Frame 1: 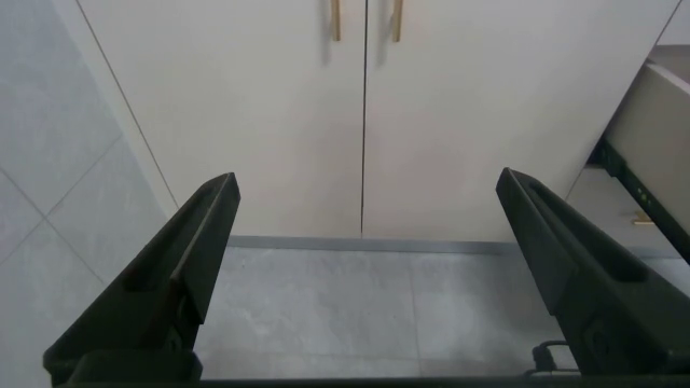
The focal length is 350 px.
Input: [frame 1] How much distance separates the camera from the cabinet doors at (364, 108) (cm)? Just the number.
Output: 59.1
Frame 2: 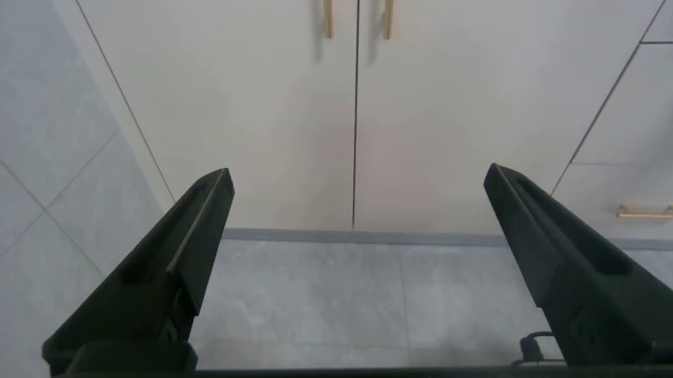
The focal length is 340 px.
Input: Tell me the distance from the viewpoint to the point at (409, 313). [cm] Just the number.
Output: 82.1
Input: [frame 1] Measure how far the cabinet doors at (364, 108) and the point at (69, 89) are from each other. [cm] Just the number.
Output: 46.0
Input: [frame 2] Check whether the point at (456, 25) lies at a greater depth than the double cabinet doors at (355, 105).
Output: No
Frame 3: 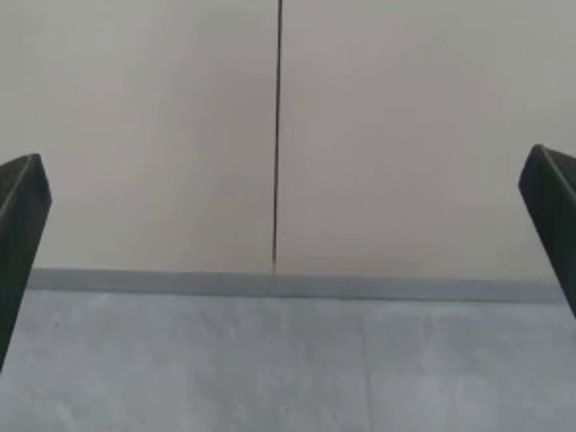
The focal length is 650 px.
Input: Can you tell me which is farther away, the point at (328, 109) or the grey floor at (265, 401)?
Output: grey floor at (265, 401)
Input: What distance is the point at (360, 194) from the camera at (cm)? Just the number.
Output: 73.8
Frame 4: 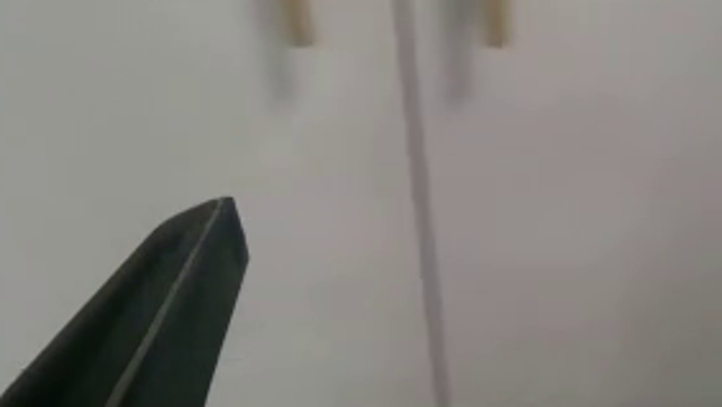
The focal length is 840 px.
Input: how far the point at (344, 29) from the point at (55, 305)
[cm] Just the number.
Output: 27.2
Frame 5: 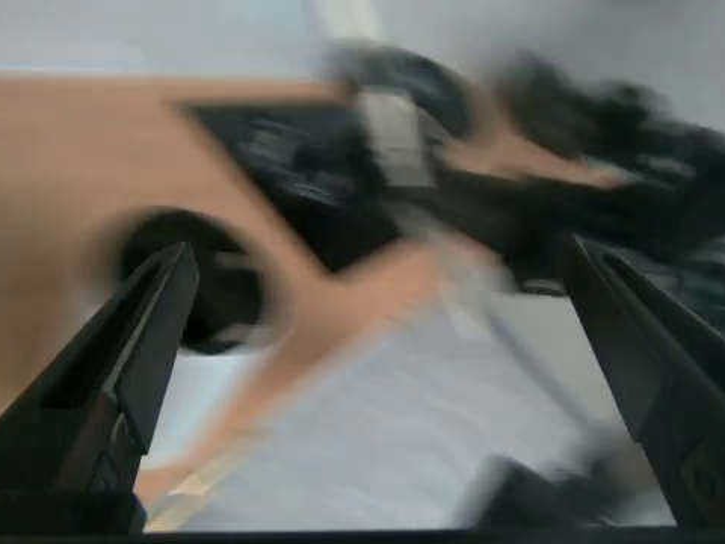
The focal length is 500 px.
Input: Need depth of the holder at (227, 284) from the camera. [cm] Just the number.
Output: 36.5
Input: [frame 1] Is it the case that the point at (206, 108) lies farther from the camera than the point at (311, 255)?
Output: No
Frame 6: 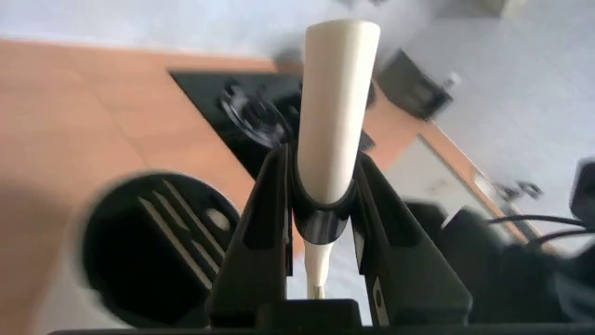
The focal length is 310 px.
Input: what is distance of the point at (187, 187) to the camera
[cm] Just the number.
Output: 26.8
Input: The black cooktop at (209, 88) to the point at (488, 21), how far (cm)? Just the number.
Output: 173.1
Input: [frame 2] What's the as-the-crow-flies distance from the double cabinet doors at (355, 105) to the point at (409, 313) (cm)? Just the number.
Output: 51.8
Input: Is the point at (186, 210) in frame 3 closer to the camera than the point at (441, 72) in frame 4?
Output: No
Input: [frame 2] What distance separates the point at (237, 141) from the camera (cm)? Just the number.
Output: 66.0
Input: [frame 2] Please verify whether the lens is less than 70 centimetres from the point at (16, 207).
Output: Yes
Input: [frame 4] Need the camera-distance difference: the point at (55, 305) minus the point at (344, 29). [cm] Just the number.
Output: 15.6
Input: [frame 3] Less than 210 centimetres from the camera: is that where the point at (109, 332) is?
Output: Yes
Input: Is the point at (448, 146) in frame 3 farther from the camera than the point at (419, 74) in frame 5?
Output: No
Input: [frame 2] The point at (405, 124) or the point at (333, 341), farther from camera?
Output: point at (333, 341)
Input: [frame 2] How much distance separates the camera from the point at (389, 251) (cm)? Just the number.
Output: 94.7
